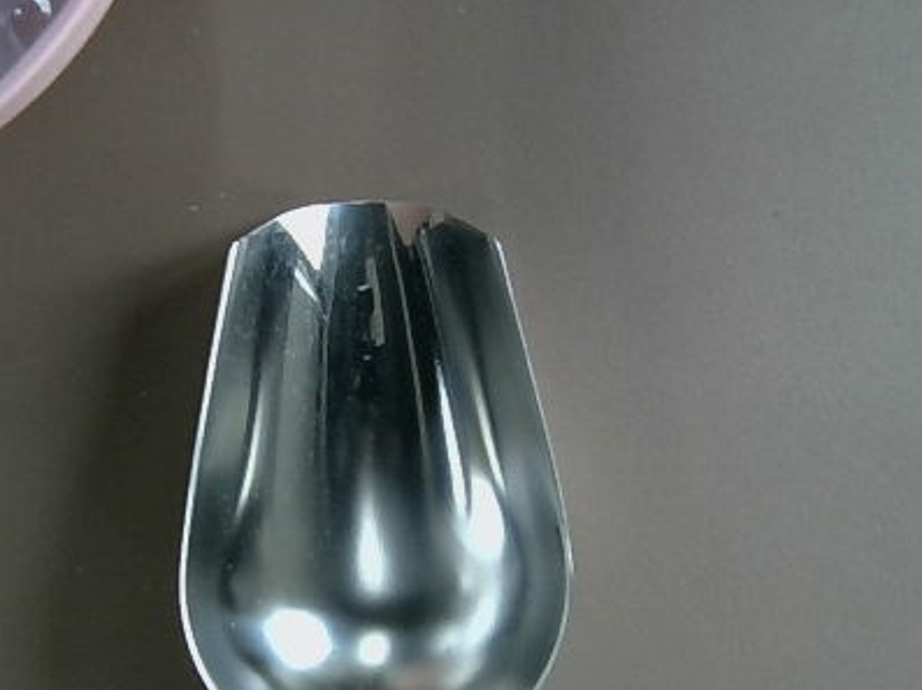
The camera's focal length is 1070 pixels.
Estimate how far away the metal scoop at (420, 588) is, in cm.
27.1
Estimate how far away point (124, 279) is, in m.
0.302
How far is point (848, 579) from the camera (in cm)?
31.4
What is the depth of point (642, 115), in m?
0.297
